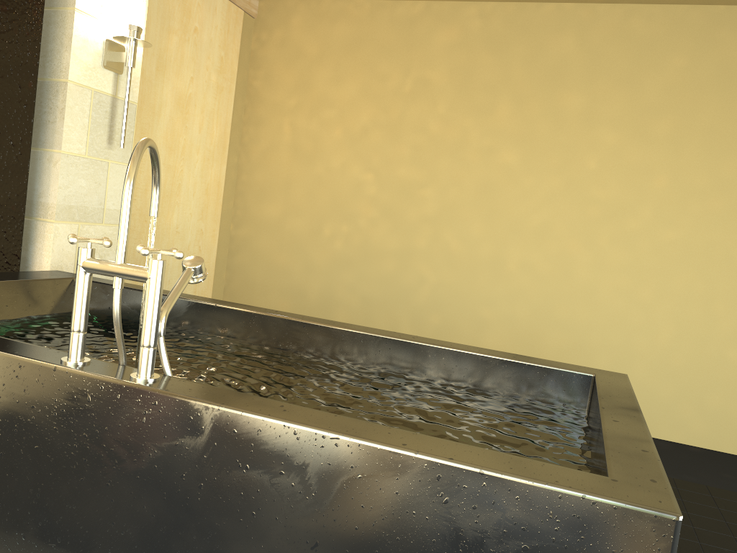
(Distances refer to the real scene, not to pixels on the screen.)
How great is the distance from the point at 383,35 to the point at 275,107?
0.95m

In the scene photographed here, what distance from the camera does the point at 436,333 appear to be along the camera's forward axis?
4409mm

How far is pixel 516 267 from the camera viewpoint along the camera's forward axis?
13.9 ft

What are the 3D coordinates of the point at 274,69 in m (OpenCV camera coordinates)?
(-0.70, -1.47, 4.75)

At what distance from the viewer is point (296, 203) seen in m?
4.72

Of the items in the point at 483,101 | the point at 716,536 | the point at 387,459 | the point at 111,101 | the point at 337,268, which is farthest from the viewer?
the point at 337,268

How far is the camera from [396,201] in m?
4.48

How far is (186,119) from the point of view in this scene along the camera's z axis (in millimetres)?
4163

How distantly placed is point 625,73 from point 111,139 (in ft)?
10.00

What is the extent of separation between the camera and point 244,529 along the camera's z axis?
3.57 ft

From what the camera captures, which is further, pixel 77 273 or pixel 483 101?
pixel 483 101

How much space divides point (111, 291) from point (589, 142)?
305 cm

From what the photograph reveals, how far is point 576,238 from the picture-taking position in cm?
411

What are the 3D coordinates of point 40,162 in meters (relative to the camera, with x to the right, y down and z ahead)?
(-1.46, -0.46, 2.84)

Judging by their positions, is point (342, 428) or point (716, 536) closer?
point (342, 428)

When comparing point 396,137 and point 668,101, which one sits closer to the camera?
point 668,101

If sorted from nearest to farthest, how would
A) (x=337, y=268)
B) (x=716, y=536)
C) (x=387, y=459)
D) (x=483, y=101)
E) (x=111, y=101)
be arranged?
(x=387, y=459), (x=716, y=536), (x=111, y=101), (x=483, y=101), (x=337, y=268)

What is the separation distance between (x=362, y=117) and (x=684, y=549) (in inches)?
128

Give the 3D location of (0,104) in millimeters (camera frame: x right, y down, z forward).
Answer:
(-1446, -636, 2507)

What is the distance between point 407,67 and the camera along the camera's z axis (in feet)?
14.5

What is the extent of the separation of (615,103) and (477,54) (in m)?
0.95

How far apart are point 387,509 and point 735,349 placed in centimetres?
357

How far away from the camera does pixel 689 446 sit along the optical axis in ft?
12.8
